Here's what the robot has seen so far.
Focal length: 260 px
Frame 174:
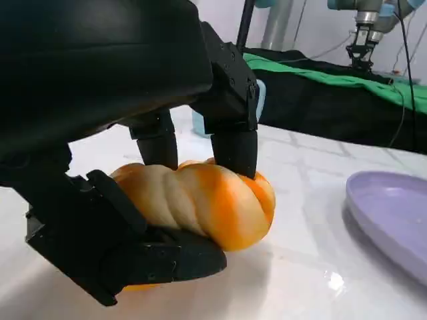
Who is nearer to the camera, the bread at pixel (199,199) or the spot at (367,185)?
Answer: The bread at pixel (199,199)
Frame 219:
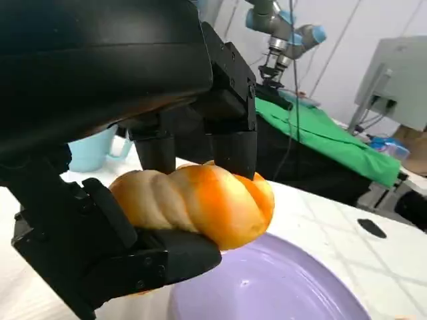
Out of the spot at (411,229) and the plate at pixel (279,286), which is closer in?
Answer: The plate at pixel (279,286)
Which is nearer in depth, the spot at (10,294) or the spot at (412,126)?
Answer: The spot at (10,294)
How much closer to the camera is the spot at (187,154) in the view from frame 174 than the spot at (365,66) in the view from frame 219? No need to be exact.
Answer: 1542 mm
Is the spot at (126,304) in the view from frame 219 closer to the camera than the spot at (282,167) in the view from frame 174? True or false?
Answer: True
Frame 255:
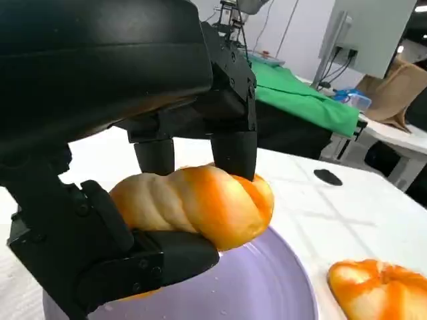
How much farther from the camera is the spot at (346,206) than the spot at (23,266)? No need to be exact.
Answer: 243 mm
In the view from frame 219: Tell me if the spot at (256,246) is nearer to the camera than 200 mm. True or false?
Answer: False
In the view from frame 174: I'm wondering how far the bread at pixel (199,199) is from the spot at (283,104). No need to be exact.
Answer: 626 mm
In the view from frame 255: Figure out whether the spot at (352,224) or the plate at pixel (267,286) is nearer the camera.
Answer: The plate at pixel (267,286)
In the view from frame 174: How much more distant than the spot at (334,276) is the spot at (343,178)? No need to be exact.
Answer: 162 mm
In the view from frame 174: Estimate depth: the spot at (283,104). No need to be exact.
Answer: 685 mm
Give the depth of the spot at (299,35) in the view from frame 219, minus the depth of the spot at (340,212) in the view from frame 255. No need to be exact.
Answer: 746 mm
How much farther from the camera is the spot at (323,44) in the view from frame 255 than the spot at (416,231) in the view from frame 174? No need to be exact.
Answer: 1077 mm
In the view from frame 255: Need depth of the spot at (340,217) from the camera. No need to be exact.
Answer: 396 mm
